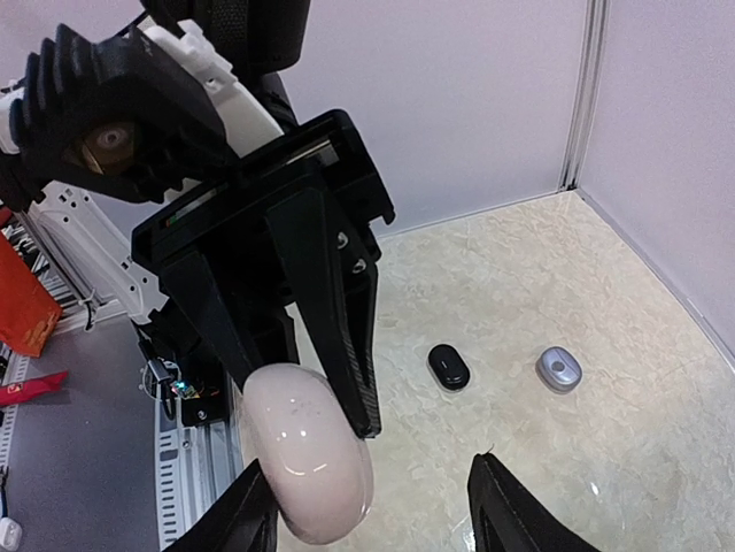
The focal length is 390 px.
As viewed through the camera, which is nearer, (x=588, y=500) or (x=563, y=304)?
(x=588, y=500)

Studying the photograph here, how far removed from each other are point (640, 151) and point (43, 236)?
3.459 ft

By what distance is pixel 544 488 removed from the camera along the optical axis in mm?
368

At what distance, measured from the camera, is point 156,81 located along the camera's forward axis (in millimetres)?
65

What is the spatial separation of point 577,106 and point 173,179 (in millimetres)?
781

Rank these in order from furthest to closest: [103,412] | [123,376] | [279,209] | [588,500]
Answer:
1. [123,376]
2. [103,412]
3. [588,500]
4. [279,209]

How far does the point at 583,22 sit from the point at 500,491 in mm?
765

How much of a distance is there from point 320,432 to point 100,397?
0.605 meters

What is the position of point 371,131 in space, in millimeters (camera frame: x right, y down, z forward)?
(4, -226, 594)

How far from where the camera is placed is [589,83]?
1.970ft

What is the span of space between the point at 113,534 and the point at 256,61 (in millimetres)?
553

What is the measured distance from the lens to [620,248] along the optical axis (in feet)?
1.988

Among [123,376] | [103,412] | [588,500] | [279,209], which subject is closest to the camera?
[279,209]

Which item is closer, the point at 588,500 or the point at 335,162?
the point at 335,162

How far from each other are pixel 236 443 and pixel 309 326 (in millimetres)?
416

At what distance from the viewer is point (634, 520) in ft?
1.036

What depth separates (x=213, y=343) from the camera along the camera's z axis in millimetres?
118

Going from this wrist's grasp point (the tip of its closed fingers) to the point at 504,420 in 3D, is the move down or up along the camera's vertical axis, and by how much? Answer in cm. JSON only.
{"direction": "down", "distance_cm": 12.4}

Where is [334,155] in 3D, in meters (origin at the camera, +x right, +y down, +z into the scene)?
(-0.013, -0.043, 0.138)

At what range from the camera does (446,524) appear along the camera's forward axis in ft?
1.177

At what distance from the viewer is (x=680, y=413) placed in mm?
390

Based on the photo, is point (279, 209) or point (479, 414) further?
point (479, 414)

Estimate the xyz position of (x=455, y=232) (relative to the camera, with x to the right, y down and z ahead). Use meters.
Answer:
(0.152, -0.073, 0.676)

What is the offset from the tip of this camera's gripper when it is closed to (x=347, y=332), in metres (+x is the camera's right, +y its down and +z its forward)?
(-0.008, -0.035, 0.027)

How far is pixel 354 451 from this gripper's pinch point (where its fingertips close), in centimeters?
0.9

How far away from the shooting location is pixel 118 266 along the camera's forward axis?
0.371 meters

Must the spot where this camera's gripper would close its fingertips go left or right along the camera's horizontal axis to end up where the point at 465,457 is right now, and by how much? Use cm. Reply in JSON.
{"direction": "right", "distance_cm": 11.0}
